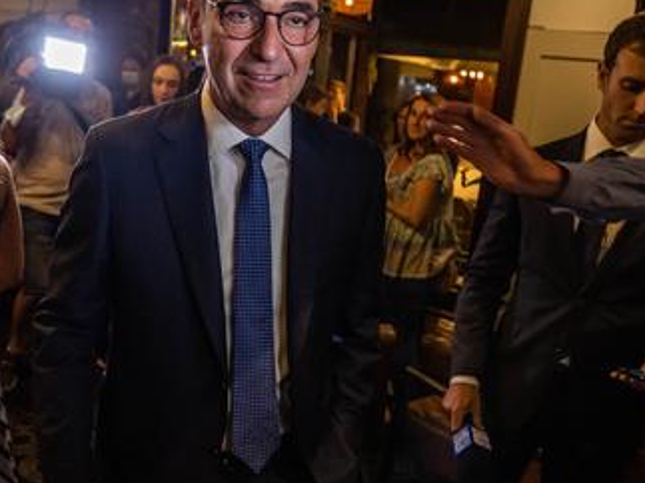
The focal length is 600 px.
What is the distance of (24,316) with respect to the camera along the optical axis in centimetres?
342

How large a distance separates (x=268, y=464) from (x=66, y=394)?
448 millimetres

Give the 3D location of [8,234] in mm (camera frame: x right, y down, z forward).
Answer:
(-1034, -23, 1877)

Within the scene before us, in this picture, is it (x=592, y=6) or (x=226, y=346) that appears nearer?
(x=226, y=346)

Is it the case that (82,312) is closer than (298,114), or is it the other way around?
(82,312)

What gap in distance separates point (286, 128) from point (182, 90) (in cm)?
279

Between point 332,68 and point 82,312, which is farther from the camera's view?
point 332,68

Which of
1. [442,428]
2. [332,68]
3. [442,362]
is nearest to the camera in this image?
[442,428]

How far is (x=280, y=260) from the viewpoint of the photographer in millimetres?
1250

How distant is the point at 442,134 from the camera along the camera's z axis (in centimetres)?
122

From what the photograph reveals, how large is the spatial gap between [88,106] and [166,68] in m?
0.67

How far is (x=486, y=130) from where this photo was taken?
1.19 metres

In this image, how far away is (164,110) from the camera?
1199 millimetres

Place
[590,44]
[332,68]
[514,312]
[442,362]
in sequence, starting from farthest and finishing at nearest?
[332,68] → [590,44] → [442,362] → [514,312]

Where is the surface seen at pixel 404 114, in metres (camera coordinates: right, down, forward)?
(0.50, -0.80, 3.82)

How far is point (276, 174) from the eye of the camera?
1263 millimetres

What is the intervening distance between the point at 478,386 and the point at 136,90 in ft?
12.9

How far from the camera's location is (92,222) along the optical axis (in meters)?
1.08

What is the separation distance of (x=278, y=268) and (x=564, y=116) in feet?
11.7

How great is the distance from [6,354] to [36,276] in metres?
0.58

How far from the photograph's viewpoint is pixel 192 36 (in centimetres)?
122

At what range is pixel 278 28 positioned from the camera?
108 cm

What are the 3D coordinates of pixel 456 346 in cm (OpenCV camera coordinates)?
(41, 32, 194)
